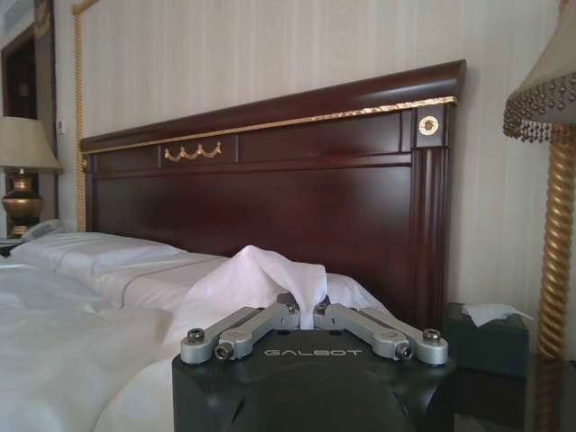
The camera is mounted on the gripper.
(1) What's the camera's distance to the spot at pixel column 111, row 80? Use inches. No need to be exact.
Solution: 72 inches or so.
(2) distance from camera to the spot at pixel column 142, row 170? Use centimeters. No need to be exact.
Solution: Somewhere near 159 centimeters.
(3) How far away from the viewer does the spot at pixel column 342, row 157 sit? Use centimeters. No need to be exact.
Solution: The depth is 97 centimeters.
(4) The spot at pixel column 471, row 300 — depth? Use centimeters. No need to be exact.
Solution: Looks like 83 centimeters.
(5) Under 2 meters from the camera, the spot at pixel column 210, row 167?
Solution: Yes.
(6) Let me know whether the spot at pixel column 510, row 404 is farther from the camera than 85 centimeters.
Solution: No.
